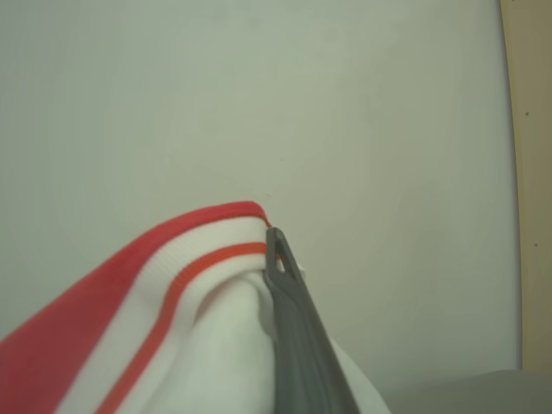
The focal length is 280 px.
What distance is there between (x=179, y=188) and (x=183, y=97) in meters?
0.229

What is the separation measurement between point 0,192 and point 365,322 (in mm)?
971

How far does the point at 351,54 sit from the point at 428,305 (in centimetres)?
83.9

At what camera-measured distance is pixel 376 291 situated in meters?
0.836

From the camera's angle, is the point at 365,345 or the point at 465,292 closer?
the point at 365,345

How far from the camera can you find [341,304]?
31.28 inches

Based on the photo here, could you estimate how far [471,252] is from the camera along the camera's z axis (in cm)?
98.1

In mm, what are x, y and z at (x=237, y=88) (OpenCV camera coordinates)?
(-105, -314, 761)

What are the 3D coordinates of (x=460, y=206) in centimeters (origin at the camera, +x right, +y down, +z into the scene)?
(65.3, -0.2, 98.6)

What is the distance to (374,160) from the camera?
88.3 centimetres

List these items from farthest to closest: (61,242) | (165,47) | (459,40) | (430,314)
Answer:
(459,40) > (430,314) > (165,47) > (61,242)

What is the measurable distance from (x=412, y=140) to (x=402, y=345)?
66.6 cm

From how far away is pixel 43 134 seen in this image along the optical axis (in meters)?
0.605

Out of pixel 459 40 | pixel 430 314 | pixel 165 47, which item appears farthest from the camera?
pixel 459 40

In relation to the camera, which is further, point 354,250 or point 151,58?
point 354,250

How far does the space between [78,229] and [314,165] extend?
61.6 centimetres

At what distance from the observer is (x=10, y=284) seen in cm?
55.1

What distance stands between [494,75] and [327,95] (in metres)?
0.479

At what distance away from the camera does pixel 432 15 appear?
1.044 metres

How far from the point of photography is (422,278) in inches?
35.25

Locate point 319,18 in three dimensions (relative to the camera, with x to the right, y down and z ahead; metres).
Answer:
(0.129, -0.564, 0.865)

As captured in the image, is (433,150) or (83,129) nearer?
(83,129)

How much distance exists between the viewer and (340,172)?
33.13 inches
